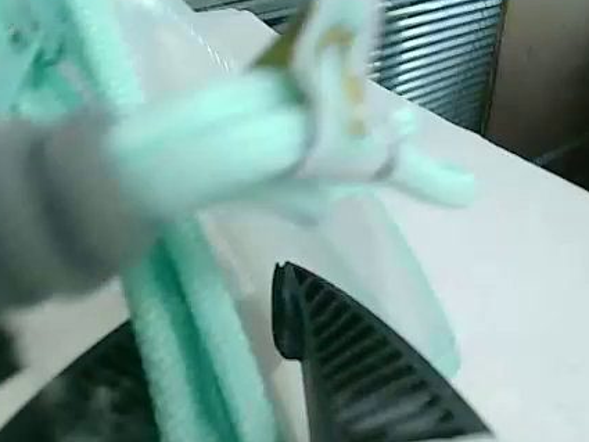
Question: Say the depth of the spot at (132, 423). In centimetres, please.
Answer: 8.8

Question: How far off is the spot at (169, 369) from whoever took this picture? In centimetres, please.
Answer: 9.7

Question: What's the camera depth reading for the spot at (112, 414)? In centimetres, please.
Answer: 8.9

